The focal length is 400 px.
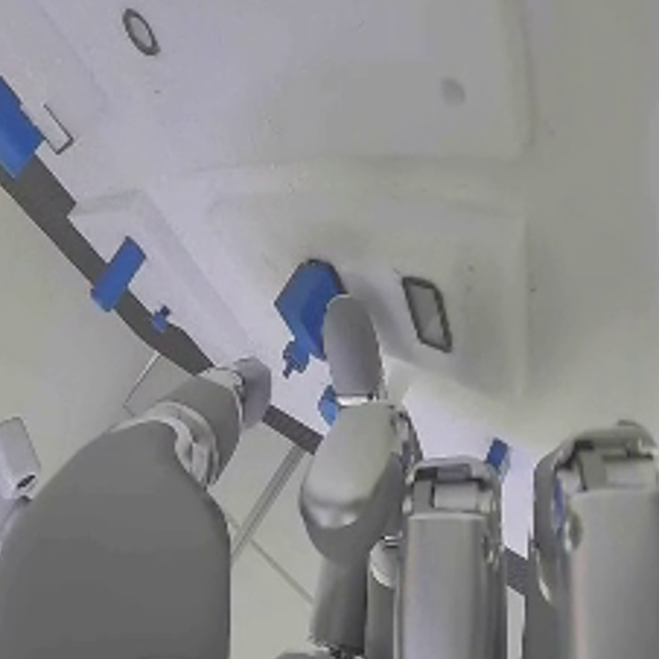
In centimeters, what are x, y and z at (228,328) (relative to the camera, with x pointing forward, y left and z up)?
(25.5, 6.6, 0.2)

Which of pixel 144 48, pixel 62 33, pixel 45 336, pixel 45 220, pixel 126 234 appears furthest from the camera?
pixel 45 336

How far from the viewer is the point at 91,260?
1.587 feet

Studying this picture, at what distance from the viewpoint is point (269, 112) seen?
0.09 meters

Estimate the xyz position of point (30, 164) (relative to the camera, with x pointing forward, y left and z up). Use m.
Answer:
(0.310, 0.280, 0.142)

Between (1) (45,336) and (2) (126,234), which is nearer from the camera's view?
(2) (126,234)

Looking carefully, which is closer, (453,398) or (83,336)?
(453,398)

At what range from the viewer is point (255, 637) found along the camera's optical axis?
2.962ft

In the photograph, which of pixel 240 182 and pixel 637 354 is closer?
pixel 637 354

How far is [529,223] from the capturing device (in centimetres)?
7.8

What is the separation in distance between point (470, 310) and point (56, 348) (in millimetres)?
1592

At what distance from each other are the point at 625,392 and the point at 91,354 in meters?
1.64

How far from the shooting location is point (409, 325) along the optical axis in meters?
0.12

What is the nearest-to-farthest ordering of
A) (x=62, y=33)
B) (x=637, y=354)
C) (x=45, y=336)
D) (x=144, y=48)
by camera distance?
(x=637, y=354), (x=144, y=48), (x=62, y=33), (x=45, y=336)

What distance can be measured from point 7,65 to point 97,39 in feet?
0.19

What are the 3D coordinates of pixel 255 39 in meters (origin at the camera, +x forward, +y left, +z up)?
(0.078, 0.015, 0.051)

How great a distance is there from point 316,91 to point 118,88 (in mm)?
103

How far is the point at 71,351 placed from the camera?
4.343ft

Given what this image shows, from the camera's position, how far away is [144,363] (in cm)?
155.0

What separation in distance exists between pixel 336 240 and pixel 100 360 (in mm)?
1579

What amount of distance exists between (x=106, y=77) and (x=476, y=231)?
143 mm

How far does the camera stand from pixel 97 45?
11.9 centimetres

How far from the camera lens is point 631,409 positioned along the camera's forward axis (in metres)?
0.09
